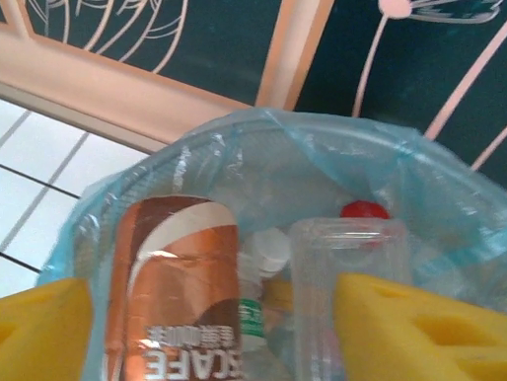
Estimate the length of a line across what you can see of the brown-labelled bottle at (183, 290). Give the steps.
True size ~ 5.4 cm
Edges: (109, 290), (239, 290)
Size in the image = 239 - 109 = 130 px
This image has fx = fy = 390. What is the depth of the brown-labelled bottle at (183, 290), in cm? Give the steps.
Distance from the camera = focal length * true size / size in the image = 390 * 5.4 / 130 = 16.2 cm
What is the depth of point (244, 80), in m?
0.44
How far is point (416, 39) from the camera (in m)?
0.33
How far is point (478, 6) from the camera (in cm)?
29.2
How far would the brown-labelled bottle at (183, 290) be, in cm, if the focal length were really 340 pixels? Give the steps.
Distance from the camera = focal length * true size / size in the image = 340 * 5.4 / 130 = 14.1 cm
